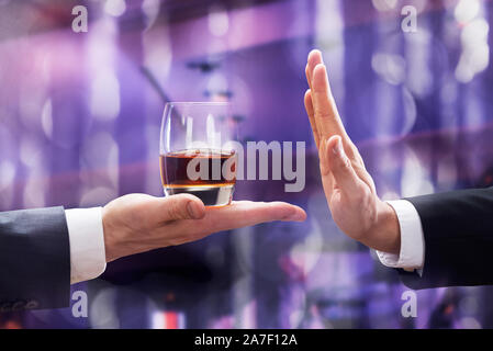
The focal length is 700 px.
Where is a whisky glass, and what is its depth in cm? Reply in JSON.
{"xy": [199, 151], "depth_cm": 62.0}
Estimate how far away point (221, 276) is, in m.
0.86
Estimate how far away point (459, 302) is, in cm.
88.8
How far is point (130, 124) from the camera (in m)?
0.84
